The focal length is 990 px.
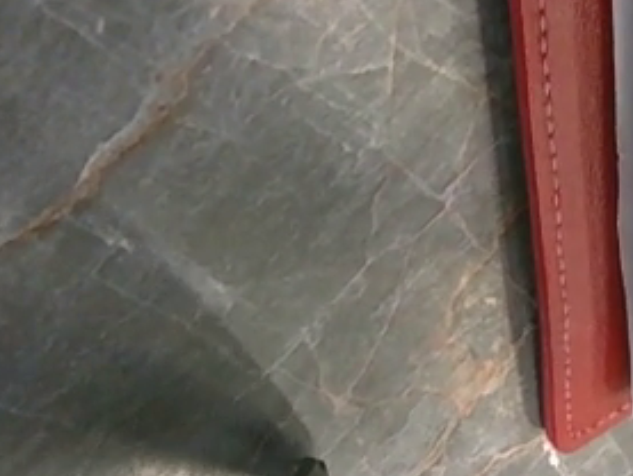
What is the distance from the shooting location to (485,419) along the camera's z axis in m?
0.165

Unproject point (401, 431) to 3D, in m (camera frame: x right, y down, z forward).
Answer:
(0.014, 0.031, 0.158)

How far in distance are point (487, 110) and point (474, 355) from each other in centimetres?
4.2

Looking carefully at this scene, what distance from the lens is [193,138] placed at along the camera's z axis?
11.8 cm

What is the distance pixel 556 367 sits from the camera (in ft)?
0.514

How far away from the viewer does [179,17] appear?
0.365 feet

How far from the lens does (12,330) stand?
0.399 feet

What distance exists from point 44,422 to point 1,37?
0.048 meters

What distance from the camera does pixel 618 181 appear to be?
0.452 feet

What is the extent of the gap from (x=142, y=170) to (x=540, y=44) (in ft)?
0.164

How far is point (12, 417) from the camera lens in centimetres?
12.8

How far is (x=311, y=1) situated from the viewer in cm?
11.6

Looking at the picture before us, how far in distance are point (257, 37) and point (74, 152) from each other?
0.076ft

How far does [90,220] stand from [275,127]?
23 millimetres

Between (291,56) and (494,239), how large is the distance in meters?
0.044

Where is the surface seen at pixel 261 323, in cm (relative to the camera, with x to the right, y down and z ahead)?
(-0.7, 1.2, 13.5)

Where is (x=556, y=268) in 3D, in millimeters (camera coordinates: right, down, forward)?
(36, 4, 144)

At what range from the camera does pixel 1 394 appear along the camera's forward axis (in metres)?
0.125
